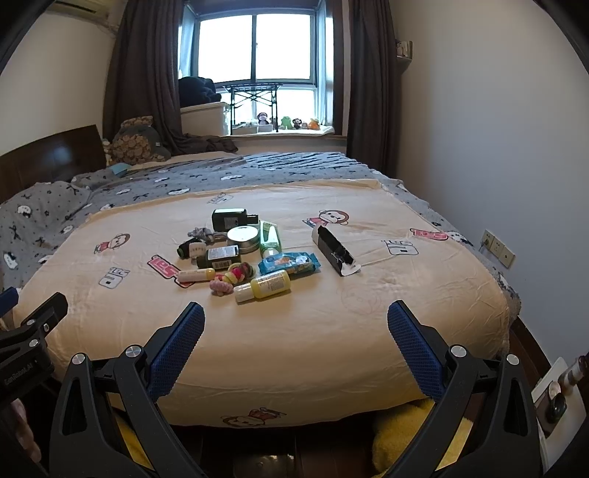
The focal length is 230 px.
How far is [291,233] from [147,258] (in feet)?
1.05

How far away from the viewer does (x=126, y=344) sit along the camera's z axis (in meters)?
0.23

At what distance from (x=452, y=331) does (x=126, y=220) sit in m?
0.87

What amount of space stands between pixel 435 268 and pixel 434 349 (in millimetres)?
357

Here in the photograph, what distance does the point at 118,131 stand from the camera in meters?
1.34

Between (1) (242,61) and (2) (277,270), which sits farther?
(1) (242,61)

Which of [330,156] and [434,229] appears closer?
[434,229]

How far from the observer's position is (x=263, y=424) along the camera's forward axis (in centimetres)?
29.5

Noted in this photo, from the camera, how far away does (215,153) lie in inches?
60.61

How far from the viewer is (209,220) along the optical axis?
21.92 inches

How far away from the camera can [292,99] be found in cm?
221.5

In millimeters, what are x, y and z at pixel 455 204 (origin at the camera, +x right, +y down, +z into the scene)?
(1062, -244, 1205)

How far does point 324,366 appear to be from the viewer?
0.812 ft

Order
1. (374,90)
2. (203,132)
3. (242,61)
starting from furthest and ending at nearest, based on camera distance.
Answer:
(242,61) > (203,132) > (374,90)

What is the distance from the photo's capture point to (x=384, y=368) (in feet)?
0.82

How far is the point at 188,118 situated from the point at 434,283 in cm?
197.7

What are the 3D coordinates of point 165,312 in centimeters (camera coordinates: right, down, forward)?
(-19.1, 10.6, 28.7)
